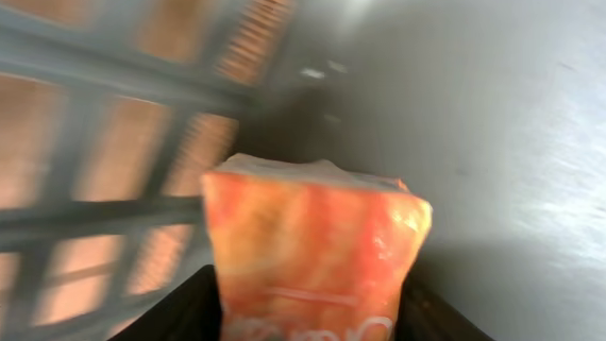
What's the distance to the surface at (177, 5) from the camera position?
6.6 cm.
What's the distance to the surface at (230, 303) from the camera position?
6.8 cm.
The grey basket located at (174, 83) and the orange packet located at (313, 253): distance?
4.6 cm.
